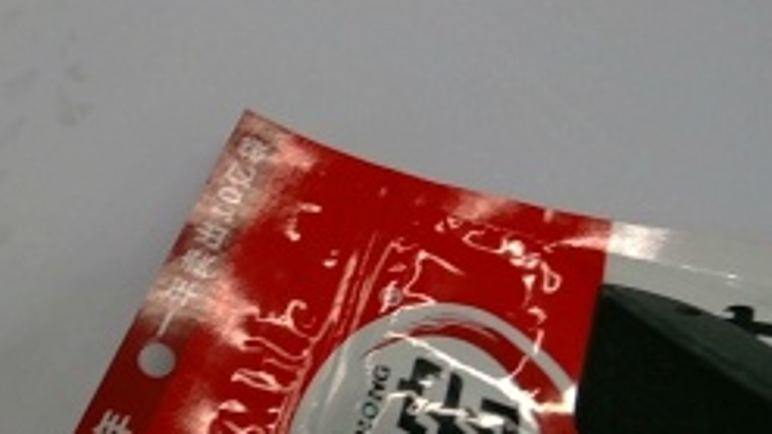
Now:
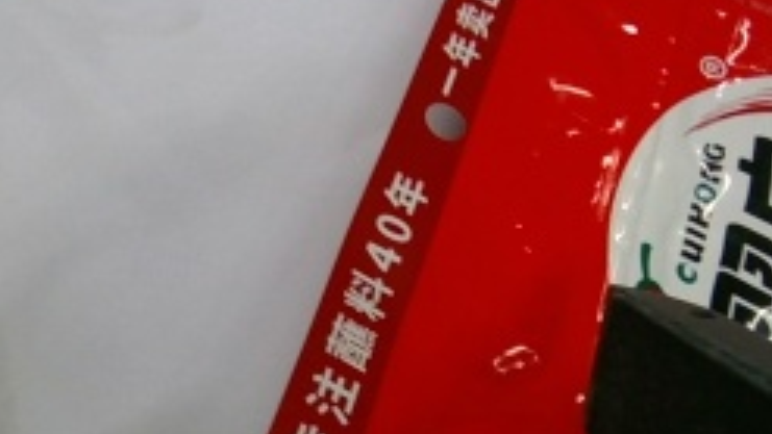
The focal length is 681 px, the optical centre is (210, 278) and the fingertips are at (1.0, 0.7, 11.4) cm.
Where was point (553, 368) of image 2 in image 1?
out of view
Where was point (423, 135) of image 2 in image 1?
[134, 375]
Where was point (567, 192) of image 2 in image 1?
[252, 418]
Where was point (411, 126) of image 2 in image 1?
[125, 367]
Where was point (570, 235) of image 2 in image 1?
out of view
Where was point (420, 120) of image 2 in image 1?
[134, 361]
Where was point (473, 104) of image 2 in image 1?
[184, 342]
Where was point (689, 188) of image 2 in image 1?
[357, 407]
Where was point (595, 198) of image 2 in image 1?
[276, 422]
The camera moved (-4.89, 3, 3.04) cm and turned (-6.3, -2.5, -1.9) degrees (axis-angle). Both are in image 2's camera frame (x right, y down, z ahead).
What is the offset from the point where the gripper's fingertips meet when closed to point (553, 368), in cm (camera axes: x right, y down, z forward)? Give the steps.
Same point in image 1: out of view, so can't triangulate
Estimated depth ≈ 10.9 cm
Right of the camera = (x - centre x) × depth / focal length = (553 - 210) × 10.9 / 681 = 5.5 cm
Down from the camera = (y - centre y) × depth / focal length = (368 - 278) × 10.9 / 681 = 1.4 cm
Offset = (right, down, depth) - fingertips = (5.5, 1.4, 10.9) - (1.0, 0.7, 11.4) = (4.5, 0.7, -0.5) cm
Between the fingers? maybe
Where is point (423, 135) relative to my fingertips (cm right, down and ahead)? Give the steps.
Same point in image 1: (134, 375)
Lens distortion: small
Without the rotation = (134, 375) rotated by (6.3, 2.5, 1.9) degrees = (163, 297)
Parallax in x = 163 - 423 = -260 px
Pixels from centre = 163 - 210 = -47 px
Depth = (focal length × move right - pixels from centre × move ahead) / parallax = (681 × (-4.89) - (-47) × 3.04) / (-260) = (-3330.09 - (-142.88)) / (-260) = -3187.21 / (-260) = 12.3 cm
Right of the camera = (x - centre x) × depth / focal length = (423 - 210) × 12.3 / 681 = 3.8 cm
Down from the camera = (y - centre y) × depth / focal length = (135 - 278) × 12.3 / 681 = -2.6 cm
Offset = (right, down, depth) - fingertips = (3.8, -2.6, 12.3) - (1.0, 0.7, 11.4) = (2.8, -3.3, 0.9) cm
Between the fingers? no
